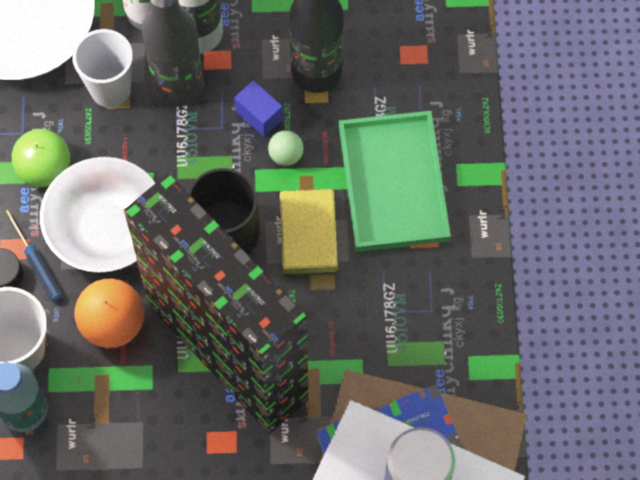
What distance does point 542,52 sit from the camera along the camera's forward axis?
304.9 cm

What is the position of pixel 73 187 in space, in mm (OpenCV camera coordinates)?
(-279, -60, 2057)

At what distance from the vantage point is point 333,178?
2.082m

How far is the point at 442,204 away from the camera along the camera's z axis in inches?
80.82

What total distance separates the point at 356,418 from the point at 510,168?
1.151m

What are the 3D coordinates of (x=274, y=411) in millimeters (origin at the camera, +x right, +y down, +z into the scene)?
(-48, 180, 1910)

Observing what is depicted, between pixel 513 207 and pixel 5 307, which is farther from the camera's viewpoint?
pixel 513 207

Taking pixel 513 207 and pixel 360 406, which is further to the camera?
pixel 513 207

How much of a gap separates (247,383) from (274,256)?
224 millimetres

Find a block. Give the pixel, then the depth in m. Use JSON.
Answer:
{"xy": [258, 108], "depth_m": 2.074}

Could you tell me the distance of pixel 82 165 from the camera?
204.7 cm

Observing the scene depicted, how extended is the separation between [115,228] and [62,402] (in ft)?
0.686

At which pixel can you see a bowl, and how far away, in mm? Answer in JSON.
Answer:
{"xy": [93, 213], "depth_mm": 2062}

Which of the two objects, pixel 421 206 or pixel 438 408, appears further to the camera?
pixel 421 206

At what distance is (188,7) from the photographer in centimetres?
203.3

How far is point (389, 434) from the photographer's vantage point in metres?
1.890

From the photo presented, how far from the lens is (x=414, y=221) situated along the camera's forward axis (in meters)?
2.059

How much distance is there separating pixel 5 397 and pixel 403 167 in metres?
0.529

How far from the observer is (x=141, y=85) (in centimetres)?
212.5
